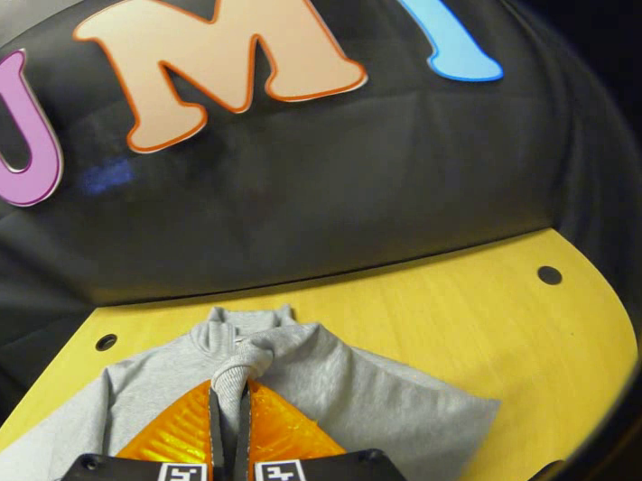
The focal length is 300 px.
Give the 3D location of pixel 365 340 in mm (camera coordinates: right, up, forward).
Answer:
(71, -157, 390)

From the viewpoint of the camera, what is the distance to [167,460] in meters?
0.06

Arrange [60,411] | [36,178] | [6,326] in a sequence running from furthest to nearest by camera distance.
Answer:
[6,326] → [36,178] → [60,411]

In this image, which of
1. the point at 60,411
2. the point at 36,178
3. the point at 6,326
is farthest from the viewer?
the point at 6,326

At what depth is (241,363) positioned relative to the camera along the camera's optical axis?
12.8 centimetres

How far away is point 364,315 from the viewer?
43.6cm

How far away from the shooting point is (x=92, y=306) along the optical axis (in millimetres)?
507

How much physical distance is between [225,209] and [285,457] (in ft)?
1.38

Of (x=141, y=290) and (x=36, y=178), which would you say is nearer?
(x=36, y=178)

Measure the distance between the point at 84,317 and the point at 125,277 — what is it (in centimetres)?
21.8

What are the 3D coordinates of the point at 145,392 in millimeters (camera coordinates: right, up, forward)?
(-243, -261, 317)

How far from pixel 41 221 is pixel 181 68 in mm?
416

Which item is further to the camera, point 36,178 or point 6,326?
point 6,326

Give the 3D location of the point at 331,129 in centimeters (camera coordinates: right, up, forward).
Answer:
(2.6, 18.4, 40.3)

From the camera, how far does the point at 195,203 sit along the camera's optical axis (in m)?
0.43

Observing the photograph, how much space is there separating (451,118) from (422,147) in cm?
8.6

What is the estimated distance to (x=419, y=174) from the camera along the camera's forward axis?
443mm

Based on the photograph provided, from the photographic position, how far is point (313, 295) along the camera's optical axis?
501 millimetres

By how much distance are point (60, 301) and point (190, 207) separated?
431mm

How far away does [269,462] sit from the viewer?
61mm

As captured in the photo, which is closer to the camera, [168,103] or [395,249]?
[168,103]

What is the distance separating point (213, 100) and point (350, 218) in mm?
292

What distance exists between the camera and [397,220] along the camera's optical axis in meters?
0.47
